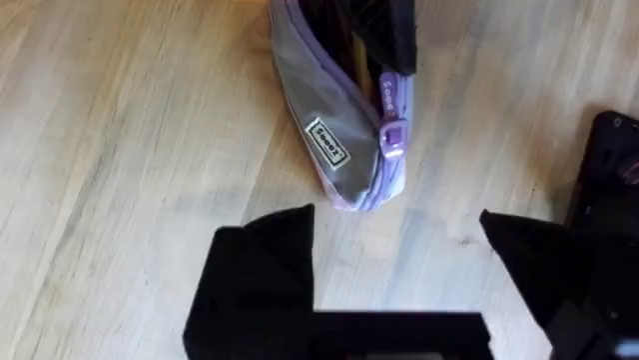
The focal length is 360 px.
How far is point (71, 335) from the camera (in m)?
0.307
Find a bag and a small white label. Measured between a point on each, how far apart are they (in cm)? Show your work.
Bag: pixel (353, 124), depth: about 25.2 cm
Small white label: pixel (333, 151), depth: about 27.3 cm
Offset across the image: about 2.1 cm
Depth offset = 27.3 - 25.2 = 2.1 cm
Straight-line distance = sqrt(offset across the image^2 + depth offset^2) = sqrt(2.1^2 + 2.1^2) = 3.0 cm
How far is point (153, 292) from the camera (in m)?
0.314
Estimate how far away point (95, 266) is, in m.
0.311
